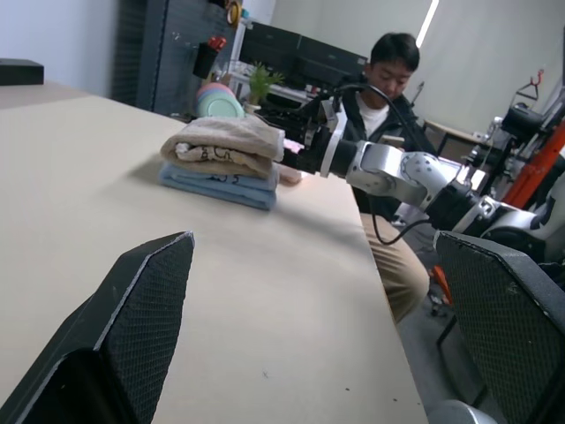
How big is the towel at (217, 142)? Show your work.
Real size ~ 14.7 cm
Opposite edges: (170, 138), (282, 149)
Size in pixels = sqrt((282 - 170)**2 + (149 - 138)**2) = 113 px
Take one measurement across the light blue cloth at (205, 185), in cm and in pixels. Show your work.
Real size ~ 15.1 cm
Opposite edges: (162, 184), (275, 188)
Size in pixels = sqrt((275 - 162)**2 + (188 - 184)**2) = 113 px
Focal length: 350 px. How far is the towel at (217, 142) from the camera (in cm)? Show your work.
Depth = focal length * real size / size in pixels = 350 * 14.7 / 113 = 45.5 cm
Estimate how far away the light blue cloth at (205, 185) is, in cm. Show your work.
Depth = focal length * real size / size in pixels = 350 * 15.1 / 113 = 46.8 cm
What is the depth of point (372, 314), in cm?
33.4
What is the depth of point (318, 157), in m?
0.460
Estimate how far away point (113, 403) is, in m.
0.060
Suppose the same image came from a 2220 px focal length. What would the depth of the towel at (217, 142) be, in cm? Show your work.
Depth = focal length * real size / size in pixels = 2220 * 14.7 / 113 = 288.8 cm
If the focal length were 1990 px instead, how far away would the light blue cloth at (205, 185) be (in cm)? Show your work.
Depth = focal length * real size / size in pixels = 1990 * 15.1 / 113 = 265.9 cm
